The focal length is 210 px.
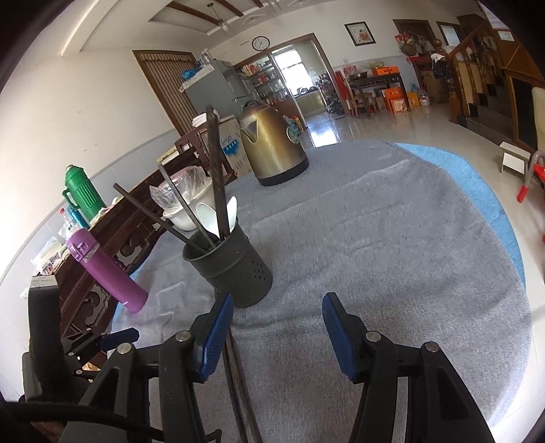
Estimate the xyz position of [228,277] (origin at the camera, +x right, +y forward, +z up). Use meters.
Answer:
(-0.053, 0.230, -0.043)

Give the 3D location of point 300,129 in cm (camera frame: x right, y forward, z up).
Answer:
(48.8, 374.7, 220.2)

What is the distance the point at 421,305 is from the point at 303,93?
4.88 m

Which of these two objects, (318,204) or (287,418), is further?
(318,204)

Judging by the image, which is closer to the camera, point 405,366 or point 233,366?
point 405,366

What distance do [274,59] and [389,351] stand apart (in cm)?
478.0

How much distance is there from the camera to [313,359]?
0.18 m

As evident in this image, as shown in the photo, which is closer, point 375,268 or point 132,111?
point 375,268

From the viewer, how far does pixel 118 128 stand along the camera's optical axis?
4.416ft

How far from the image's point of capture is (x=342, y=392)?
13.8 centimetres

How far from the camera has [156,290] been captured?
40.3cm

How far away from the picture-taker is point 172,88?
80.66 inches

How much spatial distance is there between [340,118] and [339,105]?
485mm

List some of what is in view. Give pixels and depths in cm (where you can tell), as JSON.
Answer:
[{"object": "carved wooden bench", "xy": [136, 211]}, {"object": "cup", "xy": [232, 266], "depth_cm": 22.5}, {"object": "loose chopsticks", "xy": [238, 382], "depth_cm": 18.0}]

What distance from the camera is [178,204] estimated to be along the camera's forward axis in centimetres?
49.4

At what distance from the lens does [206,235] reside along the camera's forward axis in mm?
258

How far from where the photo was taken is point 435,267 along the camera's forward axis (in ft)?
0.59

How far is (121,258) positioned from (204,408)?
1.808ft
